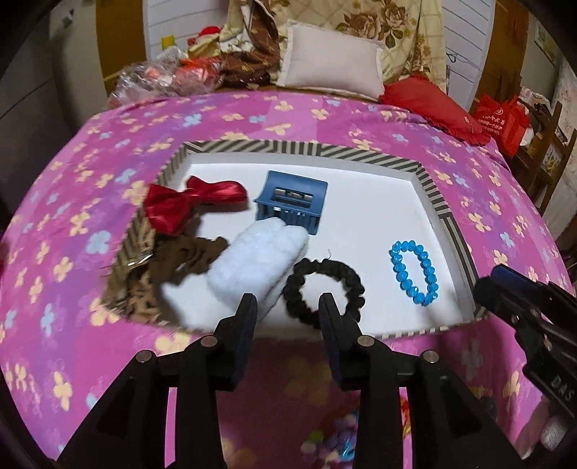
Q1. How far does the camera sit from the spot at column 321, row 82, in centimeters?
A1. Estimated at 64.1 cm.

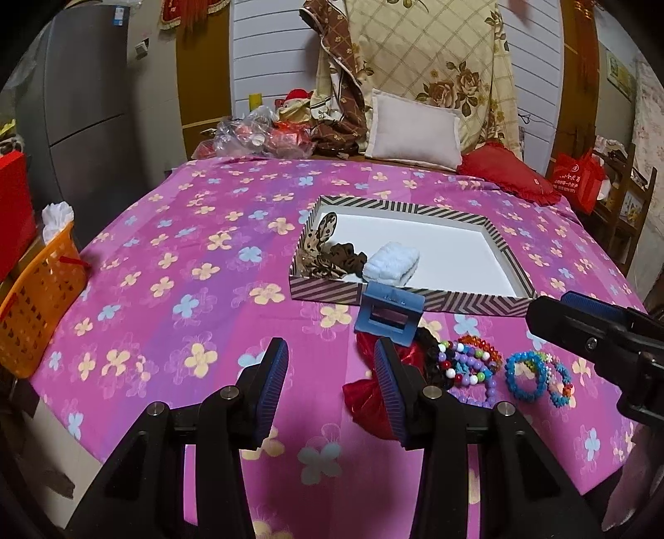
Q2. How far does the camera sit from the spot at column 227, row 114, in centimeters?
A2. Estimated at 105.7 cm.

